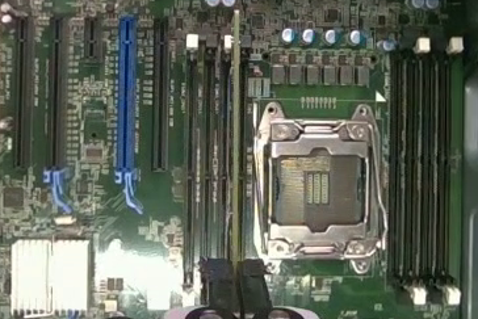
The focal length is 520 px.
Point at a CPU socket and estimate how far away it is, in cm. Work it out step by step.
Pixel: (319, 209)
Opposite edges: (318, 258), (321, 120)
Span in pixels = √((321 - 318)² + (258 - 120)²) = 138 px
True span ≈ 8.3 cm
Depth = focal length × true span / span in pixels = 520 × 8.3 / 138 = 31.3 cm
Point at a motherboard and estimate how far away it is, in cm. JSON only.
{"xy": [152, 113], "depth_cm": 31.0}
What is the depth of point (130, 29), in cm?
30.6
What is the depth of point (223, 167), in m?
0.311
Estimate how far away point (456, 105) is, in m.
0.318
